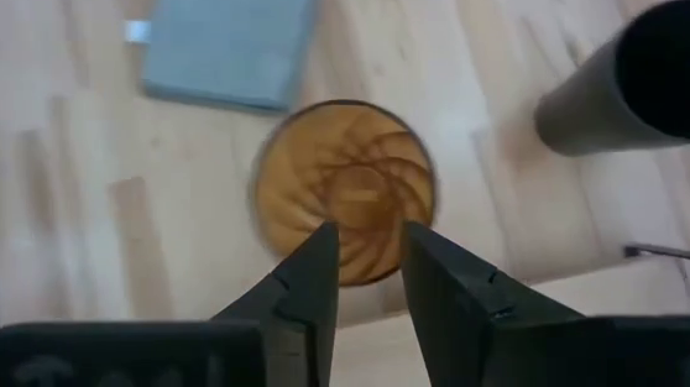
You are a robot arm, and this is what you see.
Q: How should the gripper move sideways to get away from the grey-blue cloth located at (234, 15): to the left or to the right?
A: Right.
Q: State whether the black cup located at (641, 98) lies to the right or left of the grey-blue cloth located at (234, 15) as seen in the image.
A: Right.
Q: If you start at the black cup located at (641, 98) and move toward the grey-blue cloth located at (234, 15) in the picture, do you go down or up?
A: Up.
